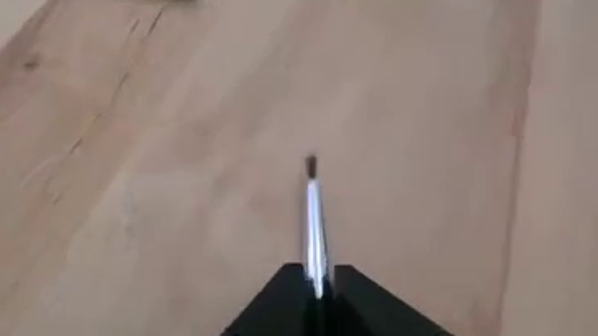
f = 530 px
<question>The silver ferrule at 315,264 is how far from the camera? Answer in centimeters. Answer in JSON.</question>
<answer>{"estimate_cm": 11}</answer>
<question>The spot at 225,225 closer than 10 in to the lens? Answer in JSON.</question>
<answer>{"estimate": true}</answer>
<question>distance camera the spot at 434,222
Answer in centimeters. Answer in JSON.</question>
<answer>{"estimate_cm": 12}</answer>
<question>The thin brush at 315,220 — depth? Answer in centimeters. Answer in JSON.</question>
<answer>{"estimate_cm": 12}</answer>
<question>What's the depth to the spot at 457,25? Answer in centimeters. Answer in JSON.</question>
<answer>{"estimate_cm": 16}</answer>
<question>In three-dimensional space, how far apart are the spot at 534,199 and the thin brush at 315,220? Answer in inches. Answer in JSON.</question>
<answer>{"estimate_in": 2}</answer>
